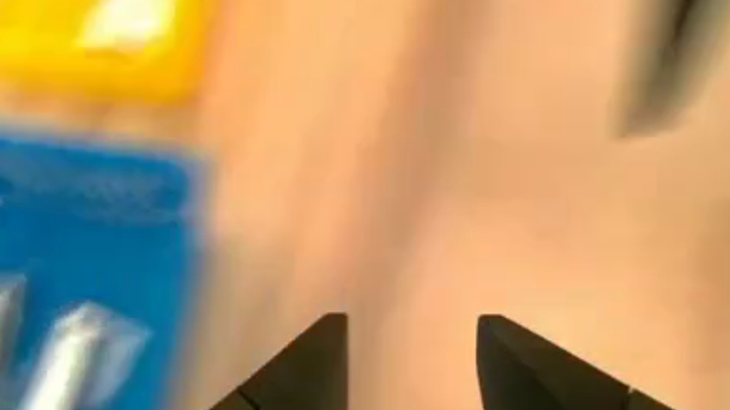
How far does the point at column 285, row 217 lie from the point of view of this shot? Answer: The picture puts the point at column 285, row 217 at a depth of 24.0 cm.
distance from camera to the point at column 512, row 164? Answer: In camera coordinates, the point at column 512, row 164 has a depth of 24.4 cm.
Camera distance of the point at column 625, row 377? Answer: The camera sees the point at column 625, row 377 at a depth of 21.9 cm.
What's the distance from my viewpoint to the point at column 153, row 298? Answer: Looking through the camera, the point at column 153, row 298 is about 22.8 cm away.
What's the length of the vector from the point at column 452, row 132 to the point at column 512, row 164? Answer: The segment joining the point at column 452, row 132 and the point at column 512, row 164 has a length of 2.7 cm.
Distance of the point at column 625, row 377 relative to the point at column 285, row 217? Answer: The distance separating the point at column 285, row 217 and the point at column 625, row 377 is roughly 14.1 cm.
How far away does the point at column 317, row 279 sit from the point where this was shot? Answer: Measured from the camera, the point at column 317, row 279 is 23.3 cm away.
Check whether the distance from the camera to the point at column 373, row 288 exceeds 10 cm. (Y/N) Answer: Y.
